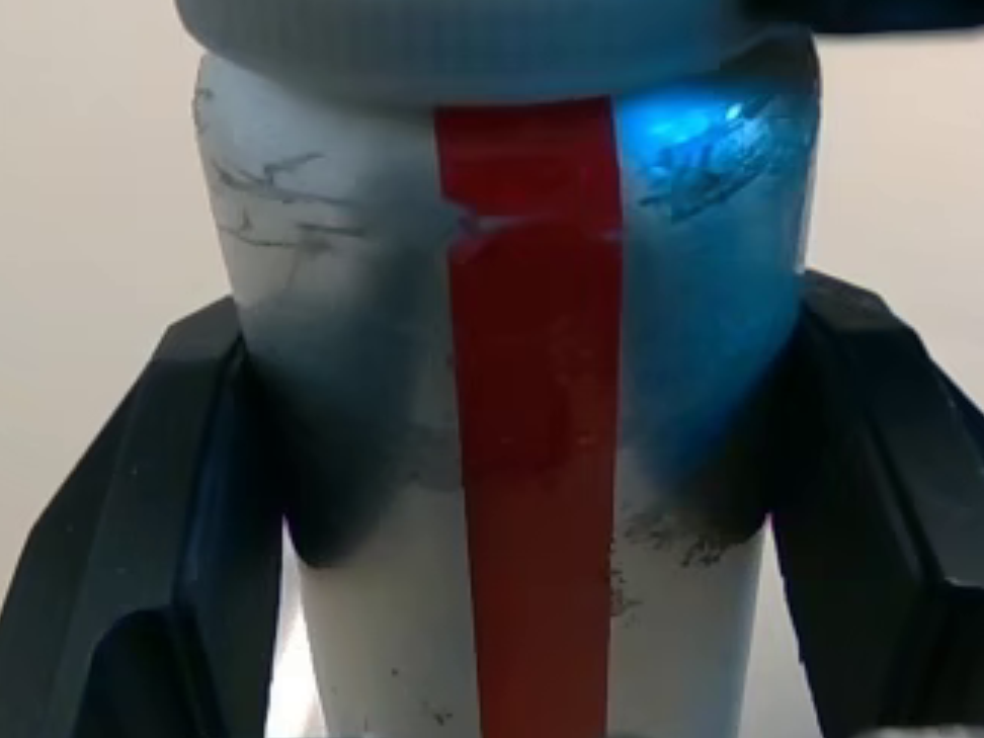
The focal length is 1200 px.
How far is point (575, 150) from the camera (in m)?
0.082
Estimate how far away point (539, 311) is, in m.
0.088
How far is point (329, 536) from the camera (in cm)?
10.9
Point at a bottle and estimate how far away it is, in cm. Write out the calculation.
Position in the image: (505, 417)
Edges: (229, 269), (797, 282)
Span in the image = √((797 − 229)² + (282 − 269)²) = 568 px
Physical span ≈ 4.6 cm
Distance from the camera = focal length × physical span ÷ span in the image = 1200 × 4.6 ÷ 568 = 9.7 cm
